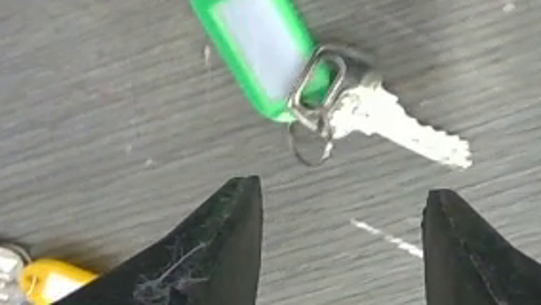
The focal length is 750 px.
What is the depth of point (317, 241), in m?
0.214
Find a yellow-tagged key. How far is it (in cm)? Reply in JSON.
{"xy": [48, 281], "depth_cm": 21.2}
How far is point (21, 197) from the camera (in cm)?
20.9
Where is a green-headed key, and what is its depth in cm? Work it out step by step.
Location: (250, 20)
Endpoints: (219, 54), (295, 10)
Apparent size = sqrt((295 - 219)^2 + (54 - 10)^2) = 88 px
Physical size ≈ 2.2 cm
Depth = focal length * physical size / apparent size = 750 * 2.2 / 88 = 18.8 cm
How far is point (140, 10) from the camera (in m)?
0.188
